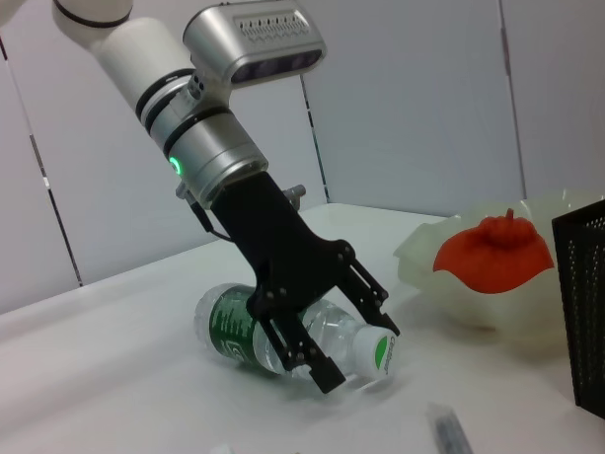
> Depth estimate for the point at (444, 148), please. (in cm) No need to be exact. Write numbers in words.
Seventy-three centimetres.
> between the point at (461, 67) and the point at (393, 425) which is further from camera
The point at (461, 67).
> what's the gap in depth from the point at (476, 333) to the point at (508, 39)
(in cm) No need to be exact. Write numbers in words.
Sixteen centimetres.
